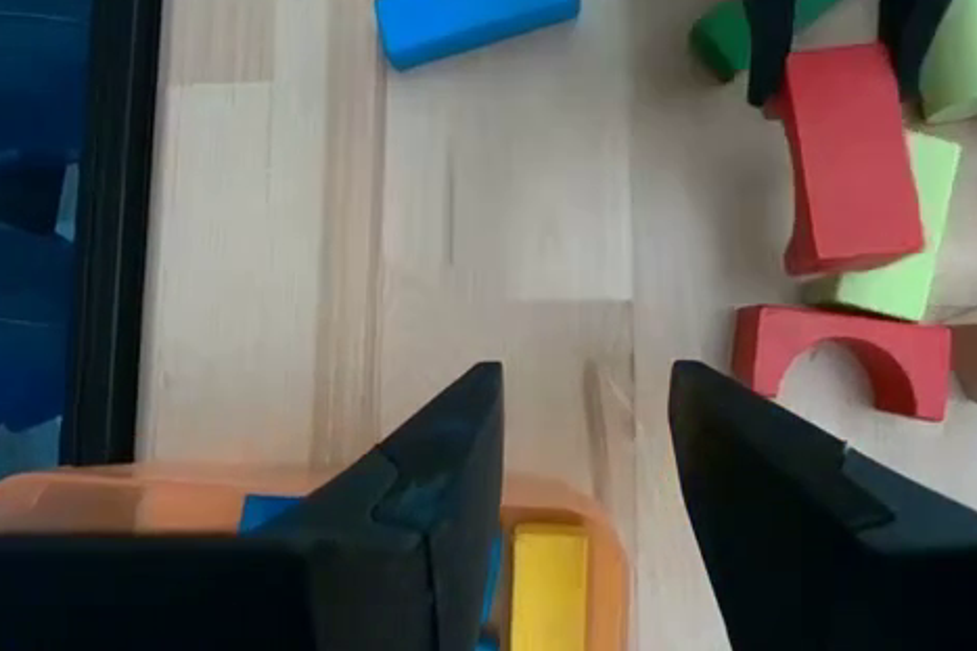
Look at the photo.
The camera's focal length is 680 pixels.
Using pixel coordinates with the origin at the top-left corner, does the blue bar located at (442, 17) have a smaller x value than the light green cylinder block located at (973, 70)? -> yes
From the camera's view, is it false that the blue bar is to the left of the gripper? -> no
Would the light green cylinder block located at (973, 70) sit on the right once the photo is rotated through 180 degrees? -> no
